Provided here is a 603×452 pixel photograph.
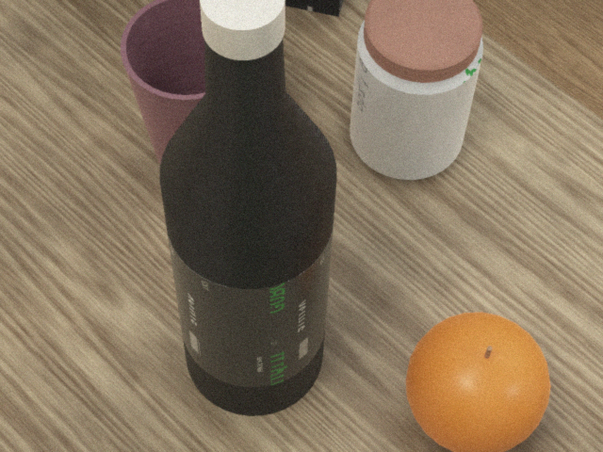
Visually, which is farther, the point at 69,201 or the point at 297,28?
the point at 297,28

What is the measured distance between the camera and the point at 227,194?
51.7 cm

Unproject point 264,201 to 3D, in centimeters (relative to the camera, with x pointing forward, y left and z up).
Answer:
(51.9, 1.5, 1.0)

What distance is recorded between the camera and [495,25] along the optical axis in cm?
180.9

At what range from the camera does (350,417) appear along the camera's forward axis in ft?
2.279

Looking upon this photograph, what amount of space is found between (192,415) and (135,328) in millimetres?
62

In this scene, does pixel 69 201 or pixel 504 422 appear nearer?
pixel 504 422

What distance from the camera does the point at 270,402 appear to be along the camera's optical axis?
68.1 centimetres

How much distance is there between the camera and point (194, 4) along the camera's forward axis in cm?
71.4

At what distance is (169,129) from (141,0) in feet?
0.522

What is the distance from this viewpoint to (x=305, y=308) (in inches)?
23.77

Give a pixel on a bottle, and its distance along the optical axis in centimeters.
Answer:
(250, 218), 52.3 centimeters

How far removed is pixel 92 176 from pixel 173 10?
0.383 ft

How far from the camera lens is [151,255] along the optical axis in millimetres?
742

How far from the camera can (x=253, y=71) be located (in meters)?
0.467

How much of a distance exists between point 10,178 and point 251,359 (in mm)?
222

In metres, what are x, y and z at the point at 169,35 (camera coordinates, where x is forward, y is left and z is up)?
(0.729, 0.075, 0.108)

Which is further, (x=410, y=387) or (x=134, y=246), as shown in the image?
(x=134, y=246)
